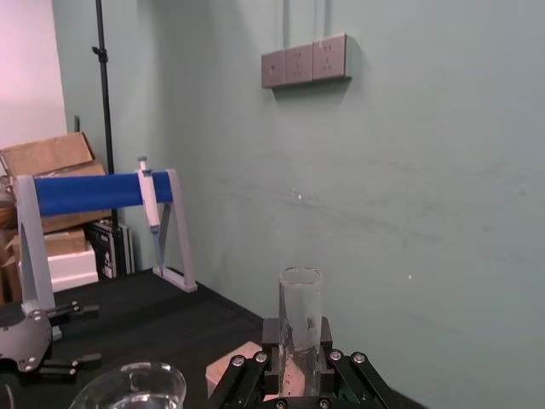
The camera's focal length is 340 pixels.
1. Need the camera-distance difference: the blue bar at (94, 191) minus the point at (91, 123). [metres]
-1.412m
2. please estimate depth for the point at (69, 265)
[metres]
1.620m
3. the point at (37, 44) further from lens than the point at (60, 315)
yep
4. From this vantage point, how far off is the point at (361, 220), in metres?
0.794m
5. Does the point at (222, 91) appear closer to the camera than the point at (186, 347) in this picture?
nope
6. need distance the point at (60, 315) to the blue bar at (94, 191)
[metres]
0.287m
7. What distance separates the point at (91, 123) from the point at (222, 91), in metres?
1.370m
